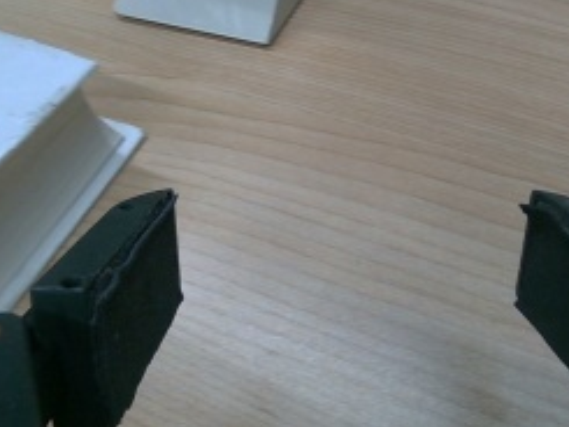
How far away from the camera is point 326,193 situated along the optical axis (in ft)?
0.534

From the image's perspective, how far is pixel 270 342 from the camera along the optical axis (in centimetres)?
14.1

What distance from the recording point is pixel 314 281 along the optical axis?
14.8 cm

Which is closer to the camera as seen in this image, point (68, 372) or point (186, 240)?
point (68, 372)

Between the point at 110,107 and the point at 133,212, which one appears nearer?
the point at 133,212

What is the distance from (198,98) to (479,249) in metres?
0.115

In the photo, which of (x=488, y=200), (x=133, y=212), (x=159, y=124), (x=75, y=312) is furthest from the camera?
(x=159, y=124)

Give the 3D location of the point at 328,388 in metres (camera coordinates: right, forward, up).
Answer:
(0.012, 0.132, -0.045)

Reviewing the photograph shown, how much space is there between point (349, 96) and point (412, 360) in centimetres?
9.7

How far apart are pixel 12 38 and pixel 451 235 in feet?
0.485

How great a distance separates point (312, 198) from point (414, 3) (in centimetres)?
10.6

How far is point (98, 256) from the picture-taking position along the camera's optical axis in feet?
0.238

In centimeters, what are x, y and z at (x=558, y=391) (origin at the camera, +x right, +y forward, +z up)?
(6.8, 12.4, -4.4)

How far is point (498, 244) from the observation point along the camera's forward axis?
146mm

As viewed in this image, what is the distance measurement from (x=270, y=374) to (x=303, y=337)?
0.042 feet

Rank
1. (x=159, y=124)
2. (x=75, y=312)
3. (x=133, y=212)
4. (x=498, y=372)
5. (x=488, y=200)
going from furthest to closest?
(x=159, y=124)
(x=488, y=200)
(x=498, y=372)
(x=133, y=212)
(x=75, y=312)

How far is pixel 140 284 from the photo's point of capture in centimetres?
7.8

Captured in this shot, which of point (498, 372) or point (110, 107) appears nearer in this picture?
point (498, 372)

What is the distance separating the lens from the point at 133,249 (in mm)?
76

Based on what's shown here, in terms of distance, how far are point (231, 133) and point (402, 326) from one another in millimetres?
90

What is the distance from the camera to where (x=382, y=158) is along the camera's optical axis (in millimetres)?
167

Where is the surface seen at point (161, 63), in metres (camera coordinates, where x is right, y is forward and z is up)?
(-0.051, 0.207, 0.062)

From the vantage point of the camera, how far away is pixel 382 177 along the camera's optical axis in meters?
0.163
